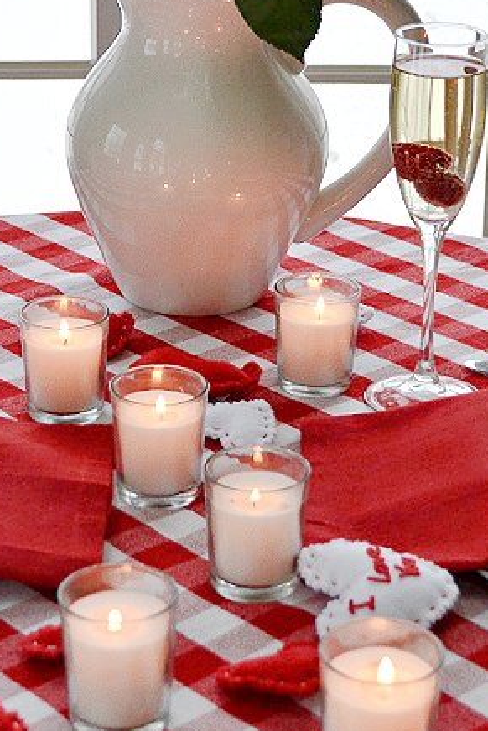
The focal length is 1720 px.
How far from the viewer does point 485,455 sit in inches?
41.6

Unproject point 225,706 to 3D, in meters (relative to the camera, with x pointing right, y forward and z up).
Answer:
(-0.01, 0.87, -0.17)

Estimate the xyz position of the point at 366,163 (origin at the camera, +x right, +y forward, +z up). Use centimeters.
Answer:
(10, 137, 16)

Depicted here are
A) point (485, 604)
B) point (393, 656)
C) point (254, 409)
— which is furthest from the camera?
point (254, 409)

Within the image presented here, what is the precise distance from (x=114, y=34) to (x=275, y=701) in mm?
1608

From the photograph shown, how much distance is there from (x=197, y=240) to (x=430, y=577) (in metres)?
0.44

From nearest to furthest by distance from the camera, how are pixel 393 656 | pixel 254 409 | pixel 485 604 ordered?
pixel 393 656, pixel 485 604, pixel 254 409

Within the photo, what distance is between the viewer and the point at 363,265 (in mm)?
1487

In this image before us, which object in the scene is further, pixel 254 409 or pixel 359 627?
pixel 254 409

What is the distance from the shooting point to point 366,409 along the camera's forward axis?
1.20 meters

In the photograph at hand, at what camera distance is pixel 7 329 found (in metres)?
1.33

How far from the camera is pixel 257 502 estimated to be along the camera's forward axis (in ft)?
3.12

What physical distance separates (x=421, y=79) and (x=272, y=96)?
162 mm

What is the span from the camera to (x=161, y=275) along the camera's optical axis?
4.36 feet

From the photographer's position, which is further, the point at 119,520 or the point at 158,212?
the point at 158,212

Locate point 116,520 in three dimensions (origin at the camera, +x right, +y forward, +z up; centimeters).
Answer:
(-8, 105, -9)

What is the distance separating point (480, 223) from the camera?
8.33 ft

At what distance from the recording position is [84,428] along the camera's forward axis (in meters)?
1.14

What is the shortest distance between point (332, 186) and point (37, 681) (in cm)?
61

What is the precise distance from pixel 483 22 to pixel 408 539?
5.09ft

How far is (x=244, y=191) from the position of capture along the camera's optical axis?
50.3 inches

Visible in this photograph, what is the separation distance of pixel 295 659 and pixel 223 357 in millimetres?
433

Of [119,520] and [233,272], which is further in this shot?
[233,272]
